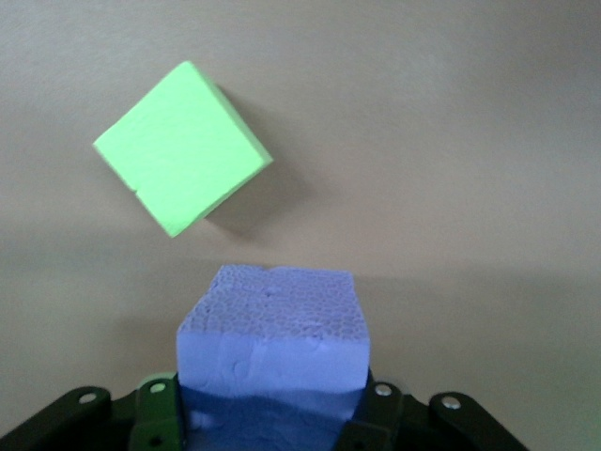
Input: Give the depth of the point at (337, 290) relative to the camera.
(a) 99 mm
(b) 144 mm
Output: (b)
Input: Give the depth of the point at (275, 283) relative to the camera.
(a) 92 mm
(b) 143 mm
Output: (b)
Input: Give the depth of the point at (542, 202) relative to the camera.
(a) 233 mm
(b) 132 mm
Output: (a)
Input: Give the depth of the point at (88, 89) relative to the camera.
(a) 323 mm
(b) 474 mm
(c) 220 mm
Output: (c)
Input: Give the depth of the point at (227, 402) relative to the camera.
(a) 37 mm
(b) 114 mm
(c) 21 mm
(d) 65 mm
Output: (b)
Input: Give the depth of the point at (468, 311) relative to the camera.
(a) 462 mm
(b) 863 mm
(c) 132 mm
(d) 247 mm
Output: (d)
